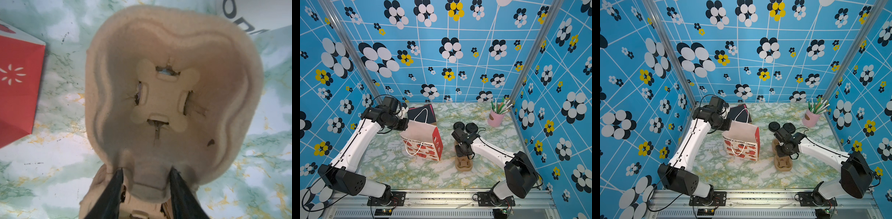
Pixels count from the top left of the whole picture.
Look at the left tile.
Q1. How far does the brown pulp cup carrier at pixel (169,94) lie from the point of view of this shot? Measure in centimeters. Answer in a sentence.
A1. The distance from the camera to the brown pulp cup carrier at pixel (169,94) comes out to 12.3 cm.

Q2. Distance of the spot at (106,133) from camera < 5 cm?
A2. no

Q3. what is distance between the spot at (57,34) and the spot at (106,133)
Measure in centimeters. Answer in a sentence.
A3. Going straight from the spot at (57,34) to the spot at (106,133) covers 12.5 cm.

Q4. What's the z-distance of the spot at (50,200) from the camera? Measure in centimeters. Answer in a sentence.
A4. The camera sees the spot at (50,200) at a depth of 17.6 cm.

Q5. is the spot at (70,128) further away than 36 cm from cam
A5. no

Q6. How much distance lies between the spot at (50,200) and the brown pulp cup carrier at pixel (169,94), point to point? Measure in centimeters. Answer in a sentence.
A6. The distance from the spot at (50,200) to the brown pulp cup carrier at pixel (169,94) is 21.9 cm.

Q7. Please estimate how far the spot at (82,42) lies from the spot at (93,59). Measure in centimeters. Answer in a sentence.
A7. The Euclidean distance from the spot at (82,42) to the spot at (93,59) measures 8.7 cm.

